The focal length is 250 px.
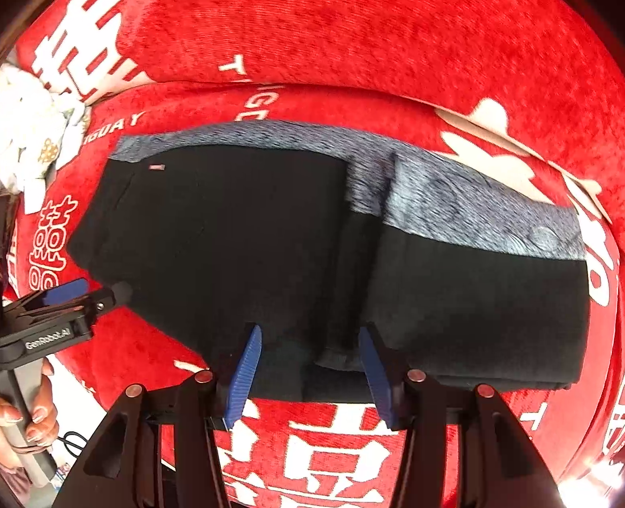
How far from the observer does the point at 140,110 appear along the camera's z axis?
26.0 cm

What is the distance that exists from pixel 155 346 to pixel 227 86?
1.019 feet

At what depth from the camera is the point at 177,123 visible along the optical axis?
0.250 metres

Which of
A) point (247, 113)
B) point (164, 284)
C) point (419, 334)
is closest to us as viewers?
point (419, 334)

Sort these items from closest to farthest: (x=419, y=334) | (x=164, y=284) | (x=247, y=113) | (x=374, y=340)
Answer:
1. (x=374, y=340)
2. (x=419, y=334)
3. (x=164, y=284)
4. (x=247, y=113)

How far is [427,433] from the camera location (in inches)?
1.93

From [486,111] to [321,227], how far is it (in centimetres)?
20.1

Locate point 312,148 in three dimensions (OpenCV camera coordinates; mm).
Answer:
(0, -81, 178)

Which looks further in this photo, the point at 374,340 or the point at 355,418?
the point at 355,418

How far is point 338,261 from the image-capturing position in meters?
0.159

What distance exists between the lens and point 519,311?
0.131m

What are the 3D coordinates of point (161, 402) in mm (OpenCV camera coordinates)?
(-52, 50, 61)

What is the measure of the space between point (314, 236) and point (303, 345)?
7.3 centimetres

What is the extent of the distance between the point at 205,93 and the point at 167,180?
149 millimetres

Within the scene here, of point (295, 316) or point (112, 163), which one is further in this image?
point (112, 163)

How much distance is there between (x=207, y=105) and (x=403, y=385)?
334mm

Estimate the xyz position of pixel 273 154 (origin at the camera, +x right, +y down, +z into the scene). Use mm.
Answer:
(-31, -80, 185)

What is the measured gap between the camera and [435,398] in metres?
0.062

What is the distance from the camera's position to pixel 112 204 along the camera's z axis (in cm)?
22.7

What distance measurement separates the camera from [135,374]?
180mm

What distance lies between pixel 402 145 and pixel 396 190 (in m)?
0.055

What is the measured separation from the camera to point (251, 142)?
7.37 inches

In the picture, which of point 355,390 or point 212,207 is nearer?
point 355,390
